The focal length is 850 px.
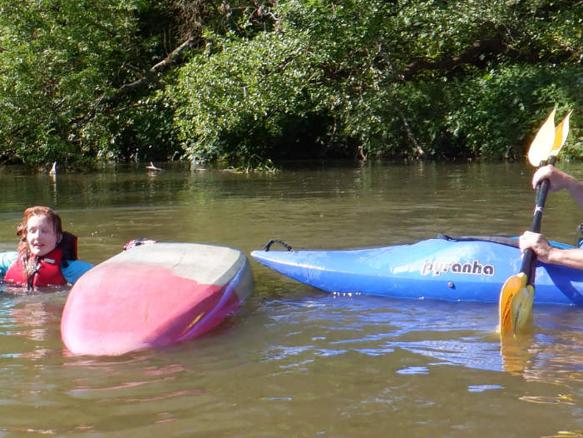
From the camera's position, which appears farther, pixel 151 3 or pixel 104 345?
pixel 151 3

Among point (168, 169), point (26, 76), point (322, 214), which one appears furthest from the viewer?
point (168, 169)

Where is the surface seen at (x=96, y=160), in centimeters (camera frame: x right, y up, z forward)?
(-415, 125, 1792)

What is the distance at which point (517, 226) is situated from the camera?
711 cm

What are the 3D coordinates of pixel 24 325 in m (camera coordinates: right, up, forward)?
(-1.29, -0.51, 4.05)

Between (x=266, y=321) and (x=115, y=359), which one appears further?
(x=266, y=321)

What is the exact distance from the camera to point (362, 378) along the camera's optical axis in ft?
10.1

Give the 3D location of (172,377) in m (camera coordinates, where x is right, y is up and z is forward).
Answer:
(-0.44, -0.58, 3.12)

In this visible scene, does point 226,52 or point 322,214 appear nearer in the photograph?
point 322,214

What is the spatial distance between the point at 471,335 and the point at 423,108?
14011mm

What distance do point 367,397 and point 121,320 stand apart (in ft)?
4.16

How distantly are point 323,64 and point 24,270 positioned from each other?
11.5 meters

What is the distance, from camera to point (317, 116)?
19601 millimetres

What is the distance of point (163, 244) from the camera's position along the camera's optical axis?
15.5 ft

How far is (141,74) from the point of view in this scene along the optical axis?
18.3 m

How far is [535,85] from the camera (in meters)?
16.5

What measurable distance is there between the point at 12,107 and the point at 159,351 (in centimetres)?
1243

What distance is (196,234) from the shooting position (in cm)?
712

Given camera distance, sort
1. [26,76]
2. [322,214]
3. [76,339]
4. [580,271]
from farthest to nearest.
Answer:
[26,76] → [322,214] → [580,271] → [76,339]

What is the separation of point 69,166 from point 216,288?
46.0ft

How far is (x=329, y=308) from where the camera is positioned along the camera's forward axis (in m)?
4.41

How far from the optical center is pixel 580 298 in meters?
4.32

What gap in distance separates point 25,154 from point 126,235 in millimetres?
9233
